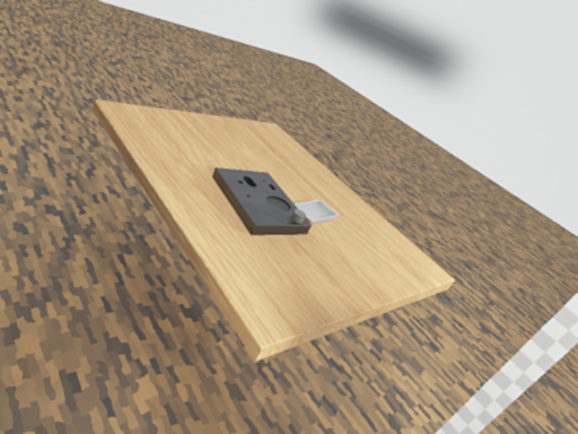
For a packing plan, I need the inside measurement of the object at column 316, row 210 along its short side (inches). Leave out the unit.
2.1
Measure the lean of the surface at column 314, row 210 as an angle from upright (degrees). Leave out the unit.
88
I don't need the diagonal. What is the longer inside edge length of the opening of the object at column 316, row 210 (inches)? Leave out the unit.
3.6
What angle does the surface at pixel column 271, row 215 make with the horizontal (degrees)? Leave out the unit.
2
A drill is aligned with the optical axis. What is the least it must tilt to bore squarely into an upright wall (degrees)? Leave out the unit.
28
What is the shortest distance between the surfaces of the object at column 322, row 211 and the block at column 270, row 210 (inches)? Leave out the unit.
0.4
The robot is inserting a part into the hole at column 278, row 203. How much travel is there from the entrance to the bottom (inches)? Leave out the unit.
0.2
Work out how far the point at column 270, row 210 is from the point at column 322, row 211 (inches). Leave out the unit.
6.8
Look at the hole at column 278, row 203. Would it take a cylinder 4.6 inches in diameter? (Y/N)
N.
